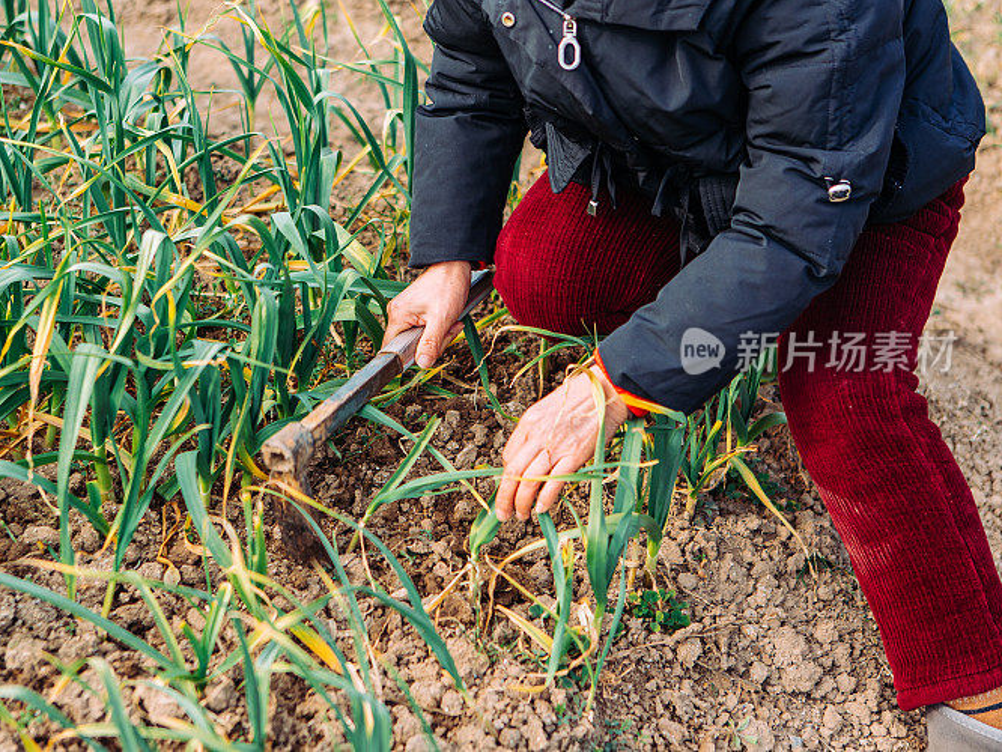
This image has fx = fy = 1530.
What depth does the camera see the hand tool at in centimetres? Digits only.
146
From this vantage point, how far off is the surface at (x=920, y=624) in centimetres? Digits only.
146
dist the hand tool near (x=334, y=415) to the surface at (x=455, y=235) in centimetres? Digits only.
28
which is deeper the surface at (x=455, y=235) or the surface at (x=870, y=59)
surface at (x=455, y=235)
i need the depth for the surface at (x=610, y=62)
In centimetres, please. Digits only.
139
